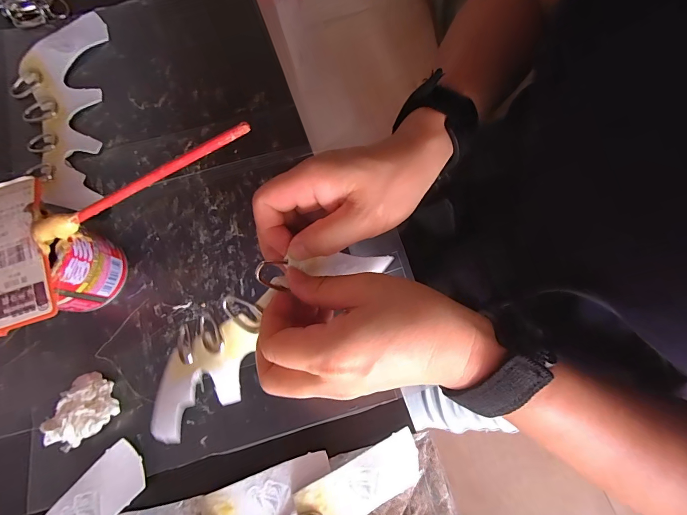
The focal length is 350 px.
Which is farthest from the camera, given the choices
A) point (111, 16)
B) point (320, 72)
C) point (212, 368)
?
point (320, 72)

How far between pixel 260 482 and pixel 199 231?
200mm

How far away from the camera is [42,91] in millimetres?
335

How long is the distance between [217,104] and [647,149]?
0.346 m

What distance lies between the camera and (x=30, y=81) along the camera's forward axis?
338 mm

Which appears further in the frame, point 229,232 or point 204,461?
point 229,232

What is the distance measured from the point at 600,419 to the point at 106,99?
1.484ft

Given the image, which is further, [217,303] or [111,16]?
[111,16]

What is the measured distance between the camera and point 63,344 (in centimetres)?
28.1

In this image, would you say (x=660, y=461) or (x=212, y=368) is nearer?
(x=660, y=461)

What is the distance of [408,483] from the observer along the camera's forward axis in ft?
0.824

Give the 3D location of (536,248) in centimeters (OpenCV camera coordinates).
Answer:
(14.6, -0.7, 26.7)

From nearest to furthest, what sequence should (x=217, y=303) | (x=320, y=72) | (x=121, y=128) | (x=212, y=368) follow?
1. (x=212, y=368)
2. (x=217, y=303)
3. (x=121, y=128)
4. (x=320, y=72)

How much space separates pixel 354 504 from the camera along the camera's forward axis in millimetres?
246

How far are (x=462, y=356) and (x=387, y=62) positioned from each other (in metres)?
1.375

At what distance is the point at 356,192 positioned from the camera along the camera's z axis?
0.199m

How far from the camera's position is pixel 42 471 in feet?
0.830

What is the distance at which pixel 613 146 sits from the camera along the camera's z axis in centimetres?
24.7

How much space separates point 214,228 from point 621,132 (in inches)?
12.40

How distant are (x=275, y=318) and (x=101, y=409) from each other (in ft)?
0.538

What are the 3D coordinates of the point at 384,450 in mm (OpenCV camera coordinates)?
(29, 138, 251)

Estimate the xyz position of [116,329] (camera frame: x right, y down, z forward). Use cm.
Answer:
(-18.3, 5.8, 28.4)

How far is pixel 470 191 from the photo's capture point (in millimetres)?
278
